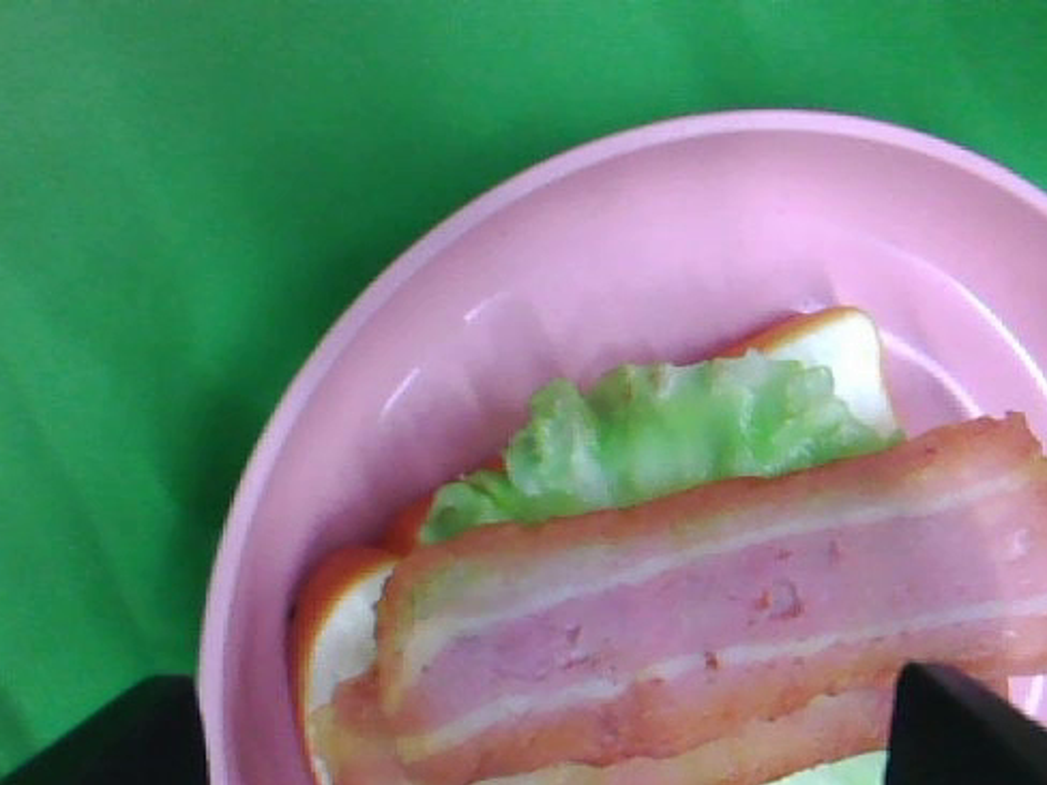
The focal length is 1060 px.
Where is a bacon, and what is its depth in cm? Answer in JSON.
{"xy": [599, 638], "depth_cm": 18.5}
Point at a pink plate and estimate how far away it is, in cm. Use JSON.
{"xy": [657, 241], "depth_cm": 20.5}
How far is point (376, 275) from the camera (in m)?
0.207
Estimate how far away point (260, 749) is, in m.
0.184
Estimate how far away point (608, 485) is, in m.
0.190
